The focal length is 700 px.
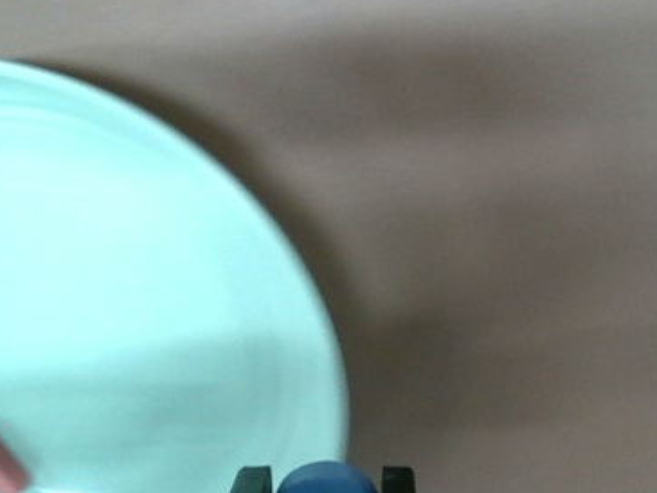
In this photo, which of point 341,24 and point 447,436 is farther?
point 447,436

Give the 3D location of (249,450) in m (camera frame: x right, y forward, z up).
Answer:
(-0.026, 0.233, -0.068)

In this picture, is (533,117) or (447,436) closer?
(533,117)

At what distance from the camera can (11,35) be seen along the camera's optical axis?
0.200 metres

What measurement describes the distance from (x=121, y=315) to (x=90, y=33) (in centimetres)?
8.6

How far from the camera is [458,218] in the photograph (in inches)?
8.09

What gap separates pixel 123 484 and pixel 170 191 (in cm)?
11.2

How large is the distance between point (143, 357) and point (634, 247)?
6.19 inches

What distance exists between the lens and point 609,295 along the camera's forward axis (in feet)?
0.686

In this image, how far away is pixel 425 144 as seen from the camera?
0.652 feet

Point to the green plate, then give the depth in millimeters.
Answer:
(56,272), 221 millimeters

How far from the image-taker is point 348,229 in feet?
0.689

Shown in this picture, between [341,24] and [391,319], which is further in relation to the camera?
[391,319]

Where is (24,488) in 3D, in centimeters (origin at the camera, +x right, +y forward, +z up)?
(-10.7, 25.2, -8.6)

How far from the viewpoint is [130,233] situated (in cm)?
21.3

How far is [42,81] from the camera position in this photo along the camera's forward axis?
178 millimetres

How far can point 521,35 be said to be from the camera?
0.186 m
